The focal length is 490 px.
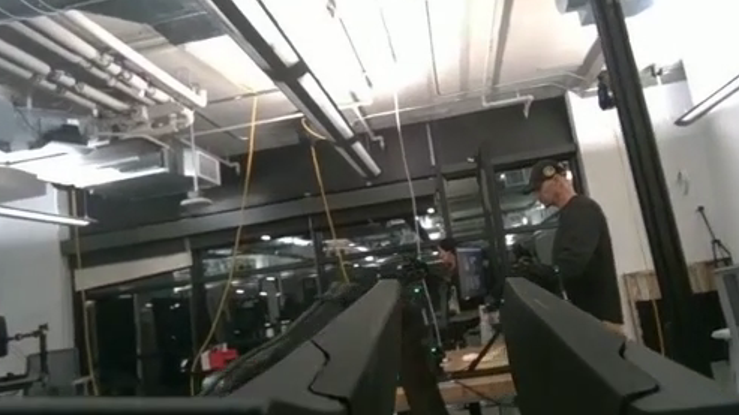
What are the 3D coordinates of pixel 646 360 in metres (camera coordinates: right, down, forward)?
(0.039, 0.021, 0.064)

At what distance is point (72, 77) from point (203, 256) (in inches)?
82.86

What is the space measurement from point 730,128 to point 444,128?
100.68 inches

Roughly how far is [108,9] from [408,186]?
10.699ft

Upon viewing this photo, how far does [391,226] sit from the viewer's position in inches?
195.47

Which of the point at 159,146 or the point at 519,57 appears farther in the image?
the point at 159,146

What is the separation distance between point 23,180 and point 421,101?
12.081ft

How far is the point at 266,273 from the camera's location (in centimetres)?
499.0

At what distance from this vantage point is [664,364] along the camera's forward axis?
0.06 m

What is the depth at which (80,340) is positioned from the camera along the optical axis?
4.96 meters

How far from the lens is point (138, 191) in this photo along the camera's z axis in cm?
514.4

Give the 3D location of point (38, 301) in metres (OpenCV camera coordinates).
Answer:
(-2.988, 0.858, 4.626)

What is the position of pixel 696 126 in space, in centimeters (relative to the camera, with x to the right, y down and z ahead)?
(289.2, -72.0, 404.3)

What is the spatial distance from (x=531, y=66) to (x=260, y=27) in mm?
2923

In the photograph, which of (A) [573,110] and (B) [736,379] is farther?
(A) [573,110]

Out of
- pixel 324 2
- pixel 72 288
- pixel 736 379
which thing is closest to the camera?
pixel 736 379

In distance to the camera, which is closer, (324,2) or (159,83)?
(324,2)

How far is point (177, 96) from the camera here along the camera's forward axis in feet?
12.71

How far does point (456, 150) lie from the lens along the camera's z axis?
16.220 feet

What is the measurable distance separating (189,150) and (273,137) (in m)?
0.81

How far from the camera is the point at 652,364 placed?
63mm

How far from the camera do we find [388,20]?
3.38 metres

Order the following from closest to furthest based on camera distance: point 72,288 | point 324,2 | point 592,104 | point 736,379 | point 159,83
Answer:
point 736,379, point 324,2, point 159,83, point 592,104, point 72,288
